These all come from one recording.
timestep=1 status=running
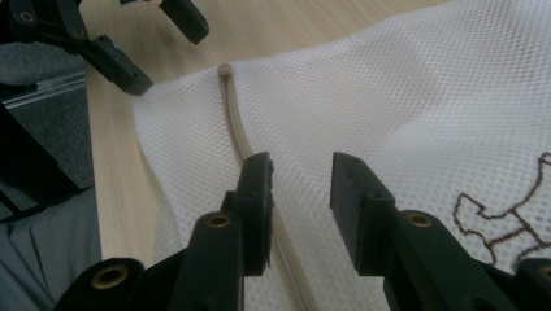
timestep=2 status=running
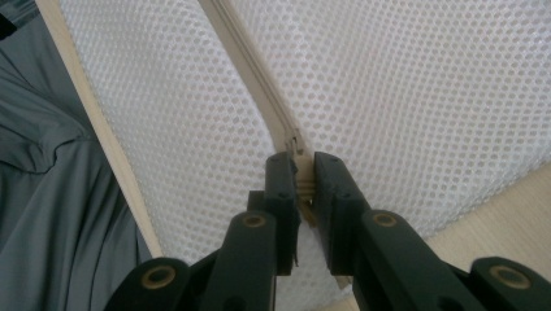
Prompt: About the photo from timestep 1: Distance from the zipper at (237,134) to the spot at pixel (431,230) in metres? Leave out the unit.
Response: 0.153

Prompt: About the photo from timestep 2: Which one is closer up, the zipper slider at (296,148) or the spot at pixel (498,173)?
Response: zipper slider at (296,148)

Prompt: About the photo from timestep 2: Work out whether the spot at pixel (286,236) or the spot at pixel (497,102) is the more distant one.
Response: spot at pixel (497,102)

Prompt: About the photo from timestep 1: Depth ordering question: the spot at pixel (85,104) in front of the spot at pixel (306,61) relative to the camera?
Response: No.

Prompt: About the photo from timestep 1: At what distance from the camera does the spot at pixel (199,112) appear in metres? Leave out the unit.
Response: 0.212

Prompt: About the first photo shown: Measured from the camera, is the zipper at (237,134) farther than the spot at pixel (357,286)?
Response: Yes.

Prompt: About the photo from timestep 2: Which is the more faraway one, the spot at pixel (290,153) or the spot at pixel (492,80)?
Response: spot at pixel (492,80)

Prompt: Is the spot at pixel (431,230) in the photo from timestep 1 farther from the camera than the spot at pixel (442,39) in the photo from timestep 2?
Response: No.

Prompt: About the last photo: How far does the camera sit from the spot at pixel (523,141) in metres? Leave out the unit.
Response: 0.137

